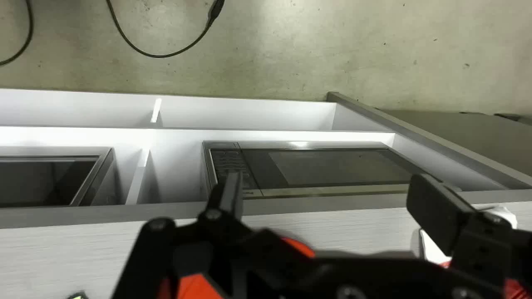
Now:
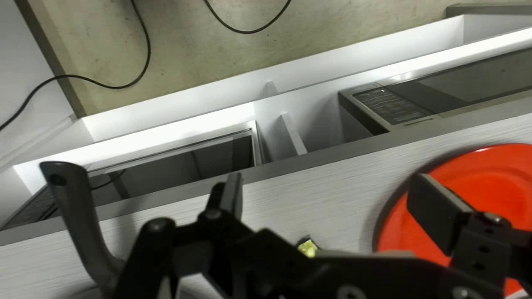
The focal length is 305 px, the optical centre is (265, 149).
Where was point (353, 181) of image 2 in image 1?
hidden
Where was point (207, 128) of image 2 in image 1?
[54, 143]
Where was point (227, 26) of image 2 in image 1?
[129, 42]
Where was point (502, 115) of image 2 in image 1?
[281, 209]
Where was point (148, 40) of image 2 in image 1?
[31, 25]
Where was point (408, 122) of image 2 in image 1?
hidden
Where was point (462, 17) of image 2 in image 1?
[334, 105]
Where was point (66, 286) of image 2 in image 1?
out of view
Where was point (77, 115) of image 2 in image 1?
out of view
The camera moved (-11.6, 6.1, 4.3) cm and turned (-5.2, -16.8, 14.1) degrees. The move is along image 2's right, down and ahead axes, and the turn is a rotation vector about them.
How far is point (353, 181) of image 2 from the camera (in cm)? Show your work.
Match in image 1: hidden, so can't triangulate
Estimated depth ≈ 36.3 cm
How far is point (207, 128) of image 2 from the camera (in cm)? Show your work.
Match in image 1: (54, 143)
Lens distortion: small
Corrected for the turn = (54, 143) rotated by (5.2, 16.8, -14.1) degrees = (167, 153)
Disparity in x = 167 - 207 = -40 px
Pixels from centre = 167 - 265 = -98 px
Depth = (focal length · move right - pixels from centre · move ahead) / disparity = (305 · (-11.6) - (-98) · 4.3) / (-40) = (-3538 - (-421.4)) / (-40) = -3116.6 / (-40) = 77.9 cm
